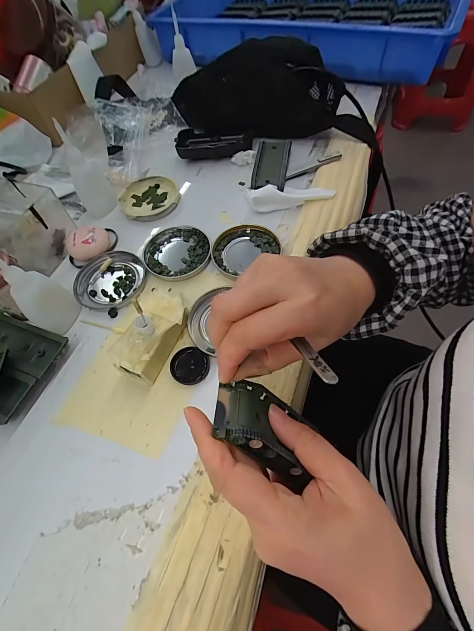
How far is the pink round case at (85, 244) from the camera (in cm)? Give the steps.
Edges: (65, 244), (111, 244)
Real size ≈ 5.5 cm
Size in pixels = 111 - 65 = 46 px
Focal length ≈ 290 px
Depth = focal length · real size / size in pixels = 290 · 5.5 / 46 = 34.7 cm
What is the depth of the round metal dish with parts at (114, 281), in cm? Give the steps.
Edges: (74, 281), (145, 281)
Real size ≈ 8.2 cm
Size in pixels = 145 - 74 = 71 px
Depth = focal length · real size / size in pixels = 290 · 8.2 / 71 = 33.5 cm
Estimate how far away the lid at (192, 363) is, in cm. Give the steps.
Edges: (169, 366), (209, 366)
Real size ≈ 3.8 cm
Size in pixels = 209 - 169 = 40 px
Depth = focal length · real size / size in pixels = 290 · 3.8 / 40 = 27.6 cm
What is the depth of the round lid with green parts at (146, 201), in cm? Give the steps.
Edges: (119, 198), (180, 198)
Real size ≈ 8.3 cm
Size in pixels = 180 - 119 = 61 px
Depth = focal length · real size / size in pixels = 290 · 8.3 / 61 = 39.5 cm
